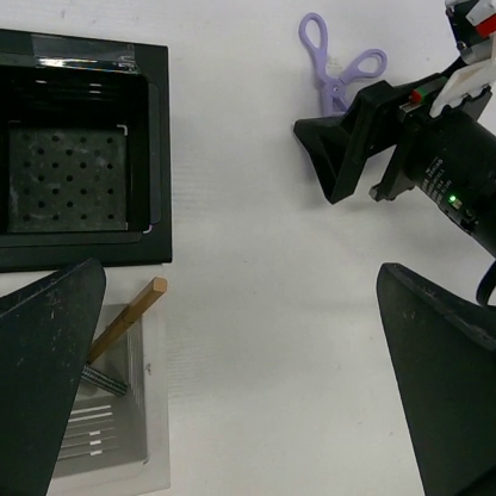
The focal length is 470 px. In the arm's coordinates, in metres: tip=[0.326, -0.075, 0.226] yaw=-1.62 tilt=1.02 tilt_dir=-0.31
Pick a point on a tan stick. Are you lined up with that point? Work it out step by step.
Tan stick: pixel (155, 290)
Spot straight below the gripper: (144, 261)
Error right in the image ≈ -0.018 m, after correcting for the viewing angle (in raw pixels, the point is right of the landing spot)
Error up in the image ≈ -0.010 m
Image right, in the arm's axes = (cos(yaw), sin(yaw)) = (cos(-1.62), sin(-1.62)) = (-0.049, -0.999)
Image up, in the arm's axes = (-sin(yaw), cos(yaw)) = (0.999, -0.049)
Move = error right * image right + error up * image up = -0.018 * (-0.049, -0.999) + (-0.010) * (0.999, -0.049) = (-0.009, 0.018) m
Target = tip + move = (0.326, -0.075) + (-0.009, 0.018) = (0.317, -0.057) m
Length of the move = sqrt((-0.009)^2 + 0.018^2) = 0.02012 m
Lined up (within 0.02 m)? 0.02012 >= 0.02, so no
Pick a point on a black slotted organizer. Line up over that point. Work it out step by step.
Black slotted organizer: pixel (25, 141)
Spot straight below the gripper: (144, 261)
Error right in the image ≈ -0.080 m
Error up in the image ≈ 0.077 m
Image right, in the arm's axes = (cos(yaw), sin(yaw)) = (cos(-1.62), sin(-1.62)) = (-0.049, -0.999)
Image up, in the arm's axes = (-sin(yaw), cos(yaw)) = (0.999, -0.049)
Move = error right * image right + error up * image up = -0.080 * (-0.049, -0.999) + 0.077 * (0.999, -0.049) = (0.081, 0.076) m
Target = tip + move = (0.326, -0.075) + (0.081, 0.076) = (0.407, 0.001) m
Length of the move = sqrt(0.081^2 + 0.076^2) = 0.111 m
Already lined up (within 0.02 m)? 0.111 >= 0.02, so no
